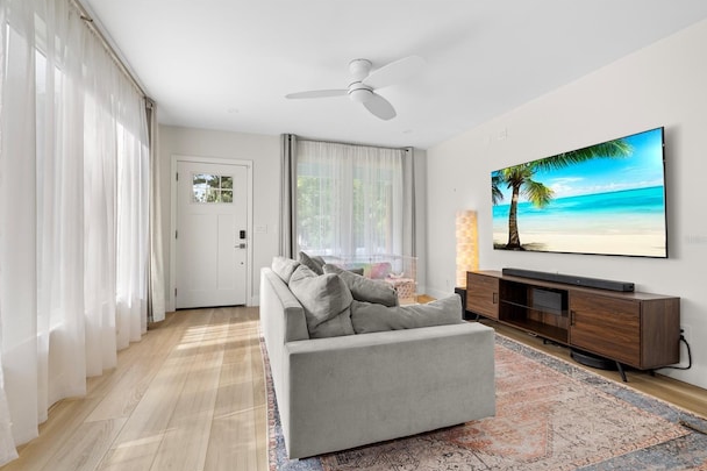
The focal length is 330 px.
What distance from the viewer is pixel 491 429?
1.76 m

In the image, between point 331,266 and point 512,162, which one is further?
point 512,162

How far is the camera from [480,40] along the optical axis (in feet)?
8.49

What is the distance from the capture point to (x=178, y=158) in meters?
4.69

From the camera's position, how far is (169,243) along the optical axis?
465cm

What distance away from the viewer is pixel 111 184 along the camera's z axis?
268 cm

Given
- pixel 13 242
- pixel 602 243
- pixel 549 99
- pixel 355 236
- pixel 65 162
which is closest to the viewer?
pixel 13 242

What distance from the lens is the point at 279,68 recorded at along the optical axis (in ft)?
9.93

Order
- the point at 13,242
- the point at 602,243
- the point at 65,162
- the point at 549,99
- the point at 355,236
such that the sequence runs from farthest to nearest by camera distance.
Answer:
1. the point at 355,236
2. the point at 549,99
3. the point at 602,243
4. the point at 65,162
5. the point at 13,242

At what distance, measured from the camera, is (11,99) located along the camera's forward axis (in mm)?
1615

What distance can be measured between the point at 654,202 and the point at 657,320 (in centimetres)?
88

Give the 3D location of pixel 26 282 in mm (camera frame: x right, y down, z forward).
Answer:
(-1635, 233, 1648)

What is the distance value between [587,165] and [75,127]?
4000mm

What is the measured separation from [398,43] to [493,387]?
2.51 metres

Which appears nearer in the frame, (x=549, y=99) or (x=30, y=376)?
(x=30, y=376)

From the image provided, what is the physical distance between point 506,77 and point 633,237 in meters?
1.80

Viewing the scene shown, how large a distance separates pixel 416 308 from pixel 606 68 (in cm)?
289

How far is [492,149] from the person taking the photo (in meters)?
4.32

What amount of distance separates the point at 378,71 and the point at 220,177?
3.17 meters

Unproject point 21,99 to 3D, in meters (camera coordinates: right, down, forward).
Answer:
(-1.65, -0.68, 1.65)

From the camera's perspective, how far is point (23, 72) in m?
1.66

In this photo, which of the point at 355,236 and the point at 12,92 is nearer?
the point at 12,92

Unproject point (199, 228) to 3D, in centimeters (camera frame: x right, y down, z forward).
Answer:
(-223, -10, 478)
